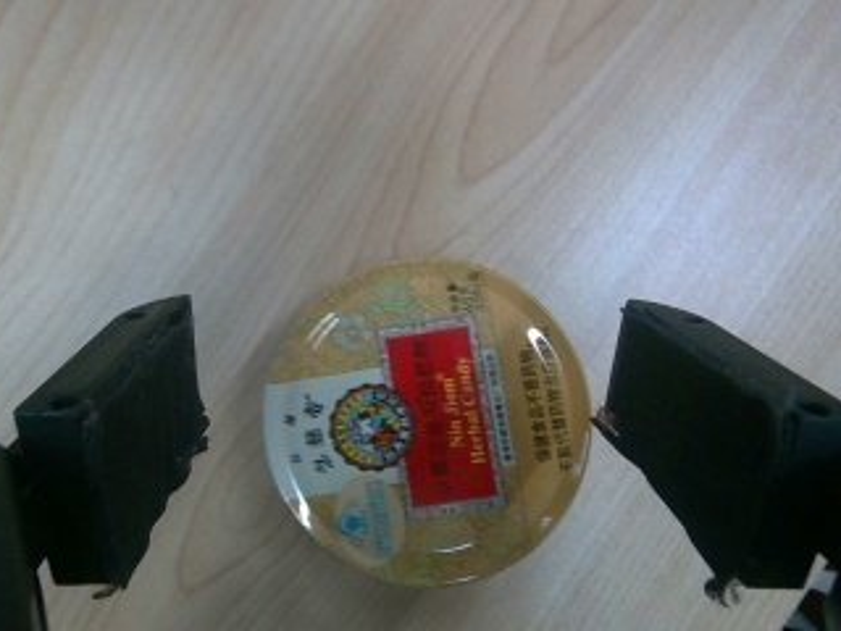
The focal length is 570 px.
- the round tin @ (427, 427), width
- About 6.8 cm.
